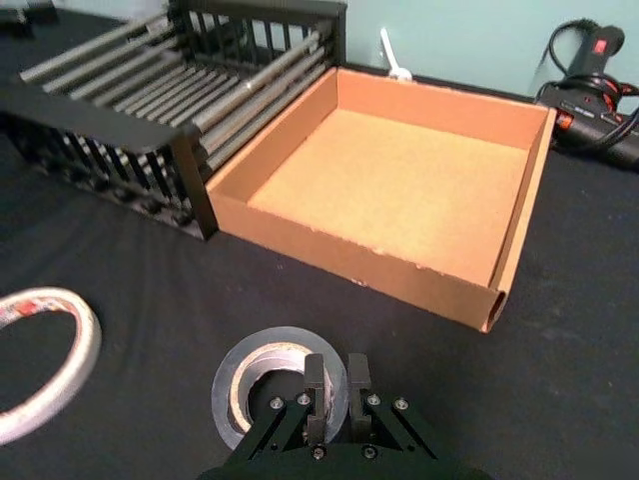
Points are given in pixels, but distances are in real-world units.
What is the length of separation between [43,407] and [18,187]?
0.238 metres

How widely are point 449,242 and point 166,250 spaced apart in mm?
204

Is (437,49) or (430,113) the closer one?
(430,113)

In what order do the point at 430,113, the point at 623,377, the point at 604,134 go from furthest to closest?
the point at 430,113 > the point at 604,134 > the point at 623,377

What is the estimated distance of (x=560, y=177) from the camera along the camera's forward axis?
12.60 inches

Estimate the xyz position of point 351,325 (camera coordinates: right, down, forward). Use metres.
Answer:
(0.018, 0.048, 0.235)

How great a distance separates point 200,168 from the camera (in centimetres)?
26.8

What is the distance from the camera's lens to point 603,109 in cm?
32.0

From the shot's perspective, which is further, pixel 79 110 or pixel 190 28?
pixel 190 28

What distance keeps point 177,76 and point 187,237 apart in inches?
10.45

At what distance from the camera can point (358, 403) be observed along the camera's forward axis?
15.4 centimetres

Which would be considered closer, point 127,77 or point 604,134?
point 604,134

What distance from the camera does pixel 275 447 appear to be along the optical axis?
0.133 metres

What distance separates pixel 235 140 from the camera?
0.950 feet

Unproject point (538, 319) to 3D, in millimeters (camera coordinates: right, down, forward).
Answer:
(129, 44, 232)

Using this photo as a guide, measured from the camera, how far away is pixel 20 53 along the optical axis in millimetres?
581

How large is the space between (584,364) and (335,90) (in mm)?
317

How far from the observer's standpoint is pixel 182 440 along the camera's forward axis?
19.7 centimetres

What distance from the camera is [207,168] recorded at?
0.272 metres

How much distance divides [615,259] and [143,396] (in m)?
0.306

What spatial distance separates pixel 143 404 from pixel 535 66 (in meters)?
0.455

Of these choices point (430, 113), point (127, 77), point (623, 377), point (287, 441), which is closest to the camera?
point (287, 441)

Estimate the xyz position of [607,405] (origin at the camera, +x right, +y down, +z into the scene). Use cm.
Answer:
(14.4, 8.1, 19.6)
